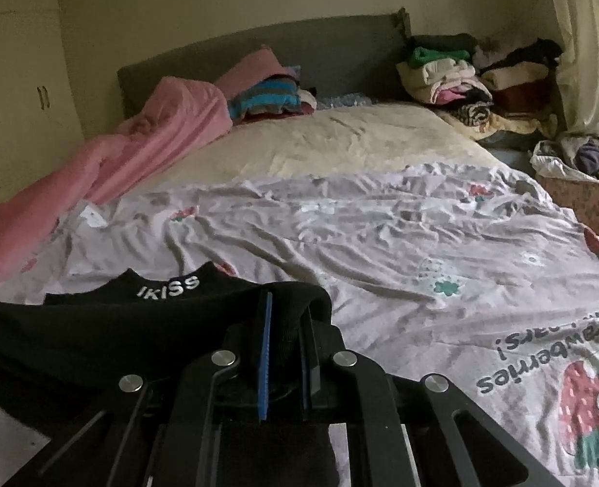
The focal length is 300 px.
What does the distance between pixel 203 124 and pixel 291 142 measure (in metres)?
0.48

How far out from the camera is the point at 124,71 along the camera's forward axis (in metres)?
1.73

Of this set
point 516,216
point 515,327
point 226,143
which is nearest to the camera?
point 515,327

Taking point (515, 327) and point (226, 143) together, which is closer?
point (515, 327)

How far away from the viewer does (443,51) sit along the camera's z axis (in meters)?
1.20

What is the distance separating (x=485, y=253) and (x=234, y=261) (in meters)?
0.36

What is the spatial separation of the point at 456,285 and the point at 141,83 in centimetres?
232.9

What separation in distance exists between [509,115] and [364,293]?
1480 millimetres

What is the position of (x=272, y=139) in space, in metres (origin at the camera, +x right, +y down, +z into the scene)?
(-0.103, -0.403, 1.110)

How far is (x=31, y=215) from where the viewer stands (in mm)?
548

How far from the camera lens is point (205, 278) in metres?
0.37

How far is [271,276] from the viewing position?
0.39m

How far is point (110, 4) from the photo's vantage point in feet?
5.01

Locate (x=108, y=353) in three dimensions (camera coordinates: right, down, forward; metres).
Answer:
(-0.116, 0.070, 0.148)

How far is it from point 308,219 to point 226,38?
184.7 cm

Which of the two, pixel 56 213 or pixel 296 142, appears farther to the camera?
pixel 296 142

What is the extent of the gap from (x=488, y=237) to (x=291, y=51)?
177.4 cm

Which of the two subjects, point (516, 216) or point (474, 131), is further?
point (474, 131)

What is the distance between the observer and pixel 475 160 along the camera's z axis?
2.133 ft

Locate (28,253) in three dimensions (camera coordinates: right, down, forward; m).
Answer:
(-0.685, 0.040, 0.523)

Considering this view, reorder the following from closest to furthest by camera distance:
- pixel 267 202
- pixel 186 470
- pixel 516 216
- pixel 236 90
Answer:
pixel 186 470 < pixel 516 216 < pixel 267 202 < pixel 236 90

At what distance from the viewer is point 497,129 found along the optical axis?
3.811ft

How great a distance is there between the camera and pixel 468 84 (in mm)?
1162
